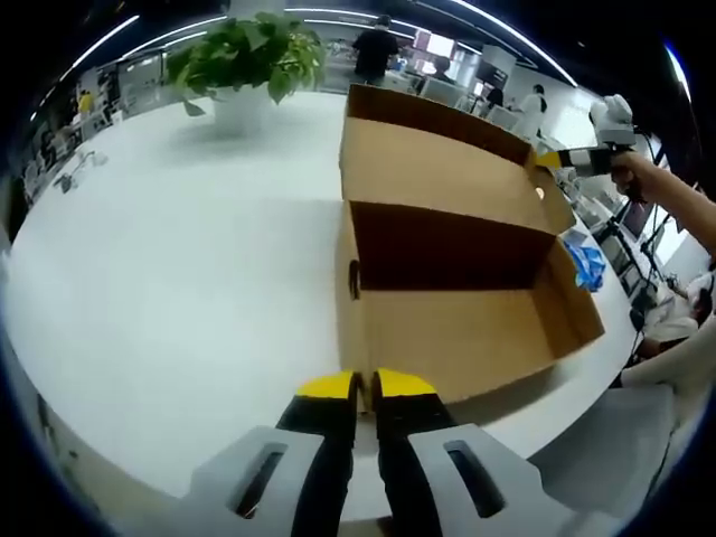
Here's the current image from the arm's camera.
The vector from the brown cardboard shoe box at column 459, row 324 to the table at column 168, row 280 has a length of 31.5 cm.
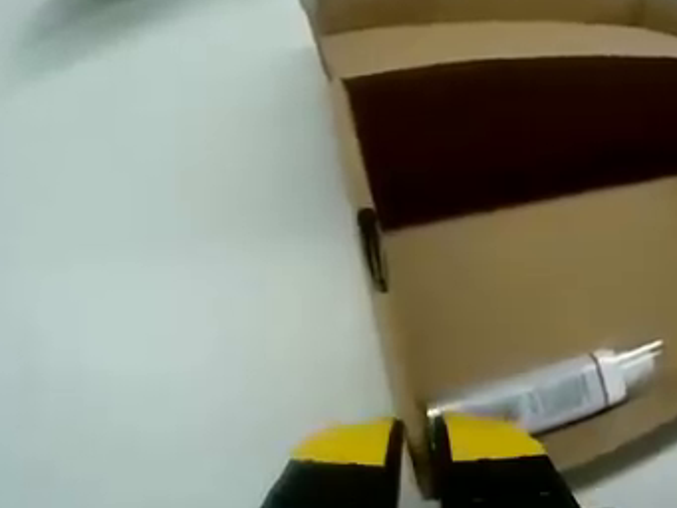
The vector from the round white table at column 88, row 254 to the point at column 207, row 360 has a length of 11.8 cm.
